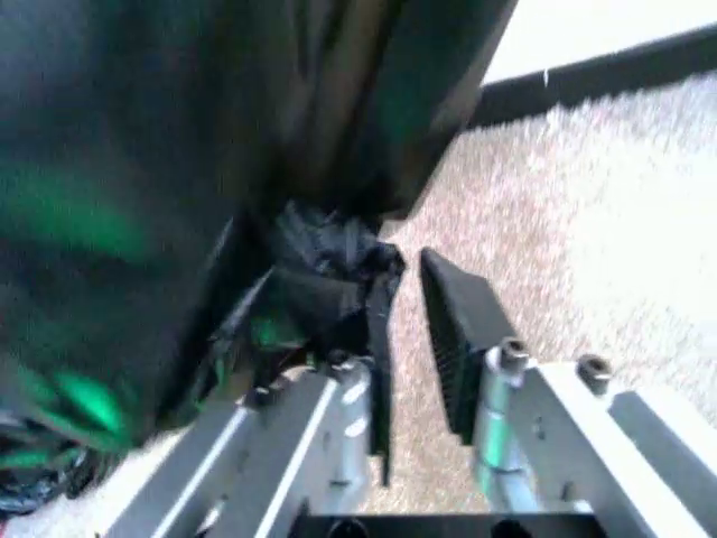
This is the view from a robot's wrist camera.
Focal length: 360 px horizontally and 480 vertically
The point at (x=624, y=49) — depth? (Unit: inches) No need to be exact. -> 17
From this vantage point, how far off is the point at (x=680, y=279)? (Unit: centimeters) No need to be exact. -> 35
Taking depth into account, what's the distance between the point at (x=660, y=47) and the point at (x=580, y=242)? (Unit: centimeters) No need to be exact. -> 21
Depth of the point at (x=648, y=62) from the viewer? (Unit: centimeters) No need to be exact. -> 43
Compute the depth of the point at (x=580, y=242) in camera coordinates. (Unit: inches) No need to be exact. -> 16
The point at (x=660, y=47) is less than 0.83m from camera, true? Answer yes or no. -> yes
